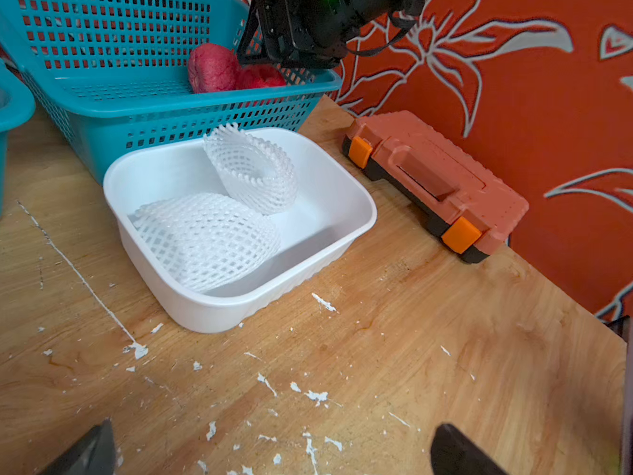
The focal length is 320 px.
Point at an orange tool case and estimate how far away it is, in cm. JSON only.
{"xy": [473, 208], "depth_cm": 42.9}
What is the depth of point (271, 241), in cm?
29.4
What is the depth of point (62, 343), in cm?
22.4
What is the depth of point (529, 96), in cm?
51.0
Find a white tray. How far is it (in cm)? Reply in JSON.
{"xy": [331, 215], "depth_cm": 38.8}
